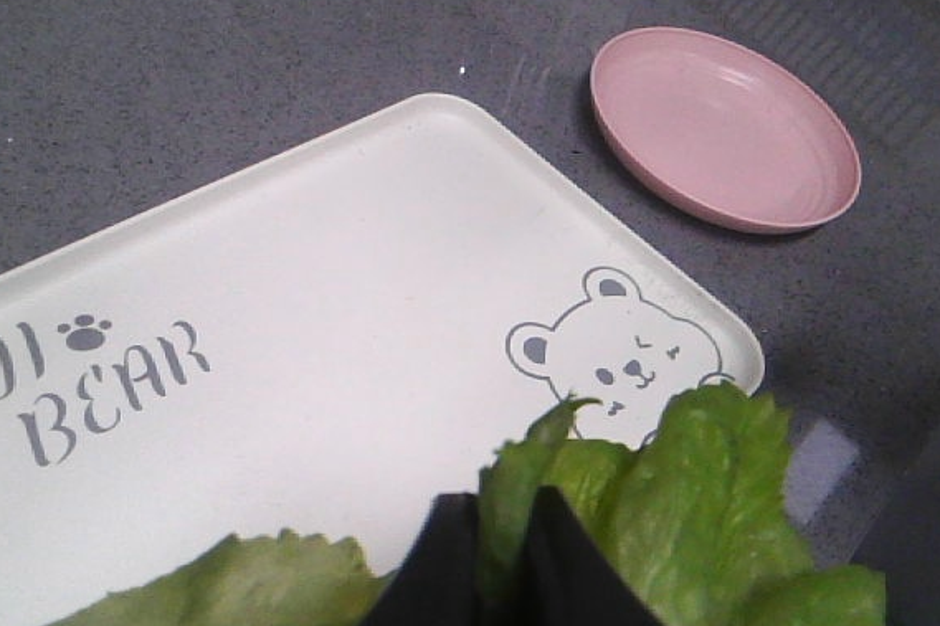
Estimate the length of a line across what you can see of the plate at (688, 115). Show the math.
Real size ≈ 19.5 cm
Opposite edges: (592, 67), (854, 198)
Apparent size = √((854 − 592)² + (198 − 67)²) = 293 px
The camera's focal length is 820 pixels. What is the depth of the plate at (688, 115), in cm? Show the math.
Depth = focal length × real size ÷ apparent size = 820 × 19.5 ÷ 293 = 54.6 cm
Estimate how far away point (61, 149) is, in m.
0.429
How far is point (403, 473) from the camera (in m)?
0.363
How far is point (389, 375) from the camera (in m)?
0.392
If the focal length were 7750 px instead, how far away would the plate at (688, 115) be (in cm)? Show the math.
Depth = focal length × real size ÷ apparent size = 7750 × 19.5 ÷ 293 = 515.8 cm
